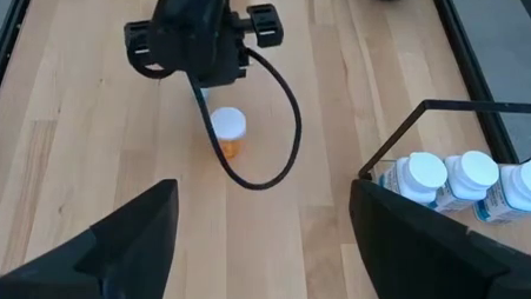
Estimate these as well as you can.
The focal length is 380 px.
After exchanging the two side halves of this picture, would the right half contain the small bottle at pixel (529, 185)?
no
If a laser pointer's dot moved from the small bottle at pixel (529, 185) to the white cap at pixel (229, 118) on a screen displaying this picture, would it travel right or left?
left
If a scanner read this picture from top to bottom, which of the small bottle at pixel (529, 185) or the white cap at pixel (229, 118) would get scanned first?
the white cap
